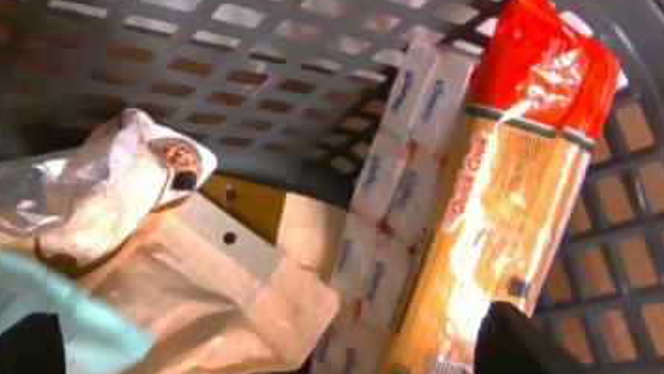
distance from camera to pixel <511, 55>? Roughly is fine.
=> 31 cm
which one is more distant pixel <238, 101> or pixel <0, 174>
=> pixel <238, 101>
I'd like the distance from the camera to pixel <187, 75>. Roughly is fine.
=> 32 cm
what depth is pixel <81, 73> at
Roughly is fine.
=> 29 cm
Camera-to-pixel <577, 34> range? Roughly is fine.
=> 32 cm
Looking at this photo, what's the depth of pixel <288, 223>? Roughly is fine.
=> 41 cm
